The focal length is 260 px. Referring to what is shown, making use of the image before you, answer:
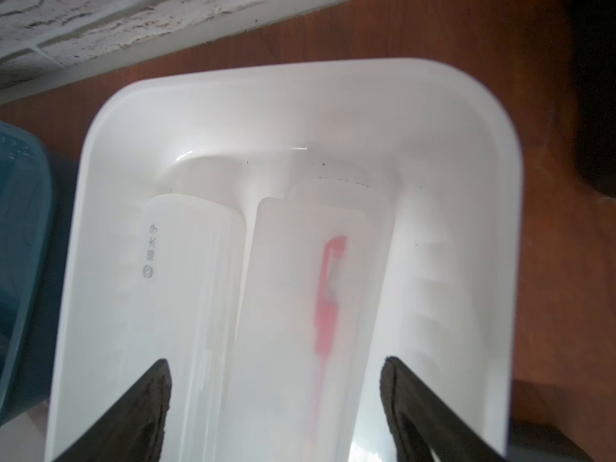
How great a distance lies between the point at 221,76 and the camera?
0.14m

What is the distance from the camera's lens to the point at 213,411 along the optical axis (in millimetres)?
185

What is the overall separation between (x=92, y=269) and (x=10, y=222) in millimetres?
245

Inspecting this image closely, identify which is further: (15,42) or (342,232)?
(15,42)

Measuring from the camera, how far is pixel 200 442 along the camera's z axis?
18.1 centimetres

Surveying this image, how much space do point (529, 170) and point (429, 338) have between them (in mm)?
116

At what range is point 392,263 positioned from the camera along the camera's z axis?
18.5 centimetres

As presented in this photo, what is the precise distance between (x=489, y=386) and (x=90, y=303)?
0.779ft

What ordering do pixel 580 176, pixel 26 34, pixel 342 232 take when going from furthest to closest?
pixel 26 34
pixel 580 176
pixel 342 232

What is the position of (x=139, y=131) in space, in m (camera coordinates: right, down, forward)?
(-0.116, -0.064, 0.165)

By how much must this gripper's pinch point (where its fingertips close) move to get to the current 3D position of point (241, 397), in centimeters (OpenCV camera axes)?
(-3.1, 4.7, 6.3)

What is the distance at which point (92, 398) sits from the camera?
0.18 m

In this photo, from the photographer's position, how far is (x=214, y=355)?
185 mm

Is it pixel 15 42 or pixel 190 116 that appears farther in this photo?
pixel 15 42

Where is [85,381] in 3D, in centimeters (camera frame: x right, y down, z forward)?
(-16.3, 10.3, 17.2)

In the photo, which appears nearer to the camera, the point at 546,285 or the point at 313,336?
the point at 313,336

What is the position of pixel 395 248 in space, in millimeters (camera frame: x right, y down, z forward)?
(58, 11, 184)

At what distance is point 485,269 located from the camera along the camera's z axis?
0.12 metres

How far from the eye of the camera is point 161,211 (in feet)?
0.61

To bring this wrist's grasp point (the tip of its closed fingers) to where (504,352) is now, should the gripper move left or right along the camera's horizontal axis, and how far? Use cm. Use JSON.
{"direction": "right", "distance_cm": 8.7}

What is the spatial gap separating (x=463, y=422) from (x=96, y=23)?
1.222 ft

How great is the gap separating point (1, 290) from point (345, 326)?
0.41 m

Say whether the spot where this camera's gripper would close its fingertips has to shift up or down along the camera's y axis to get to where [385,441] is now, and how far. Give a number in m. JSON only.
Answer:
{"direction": "down", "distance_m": 0.086}

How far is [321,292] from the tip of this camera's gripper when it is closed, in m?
0.06

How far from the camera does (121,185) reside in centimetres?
17.8

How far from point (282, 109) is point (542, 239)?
175mm

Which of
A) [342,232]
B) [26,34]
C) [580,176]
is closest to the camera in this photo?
[342,232]
